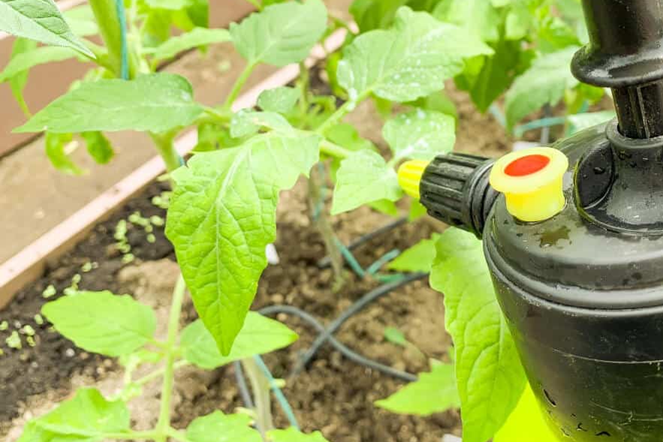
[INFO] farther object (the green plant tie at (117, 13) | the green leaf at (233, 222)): the green plant tie
